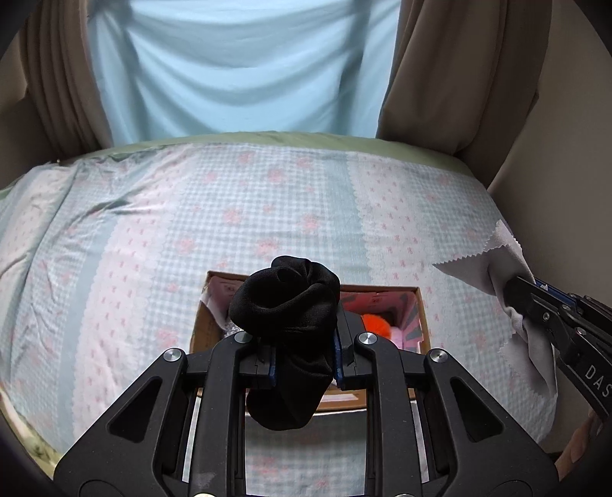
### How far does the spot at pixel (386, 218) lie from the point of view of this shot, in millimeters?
534mm.

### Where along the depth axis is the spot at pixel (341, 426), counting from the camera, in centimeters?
27cm.

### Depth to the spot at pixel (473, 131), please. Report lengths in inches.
26in.

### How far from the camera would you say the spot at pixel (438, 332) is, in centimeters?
38cm.

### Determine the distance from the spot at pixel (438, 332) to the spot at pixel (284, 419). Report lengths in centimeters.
41cm.

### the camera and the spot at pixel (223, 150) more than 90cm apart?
Nope.

